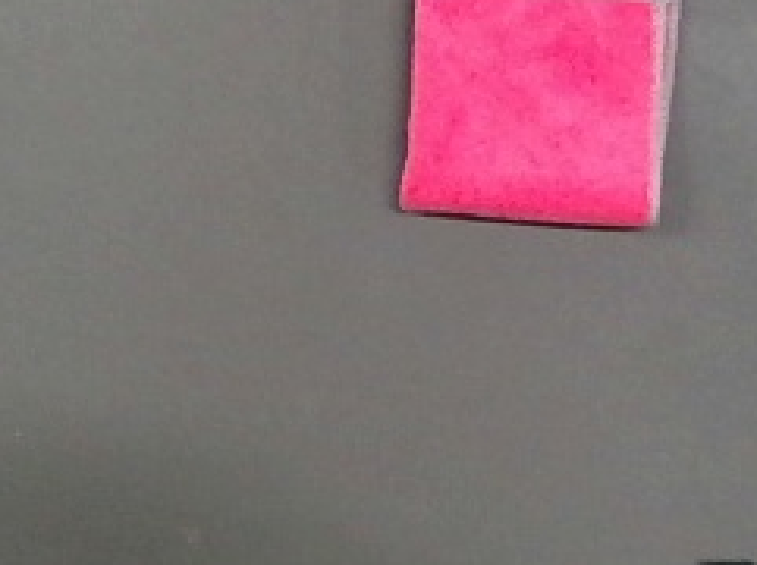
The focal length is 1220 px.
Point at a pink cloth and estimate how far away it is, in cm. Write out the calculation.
Position in the image: (541, 98)
Opposite edges: (409, 83), (669, 104)
Size in pixels = sqrt((669 - 409)^2 + (104 - 83)^2) = 261 px
Physical size: about 12.3 cm
Distance from the camera = focal length * physical size / size in pixels = 1220 * 12.3 / 261 = 57.5 cm
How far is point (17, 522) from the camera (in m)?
0.618
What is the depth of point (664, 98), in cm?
57.7
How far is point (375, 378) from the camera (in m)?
0.601
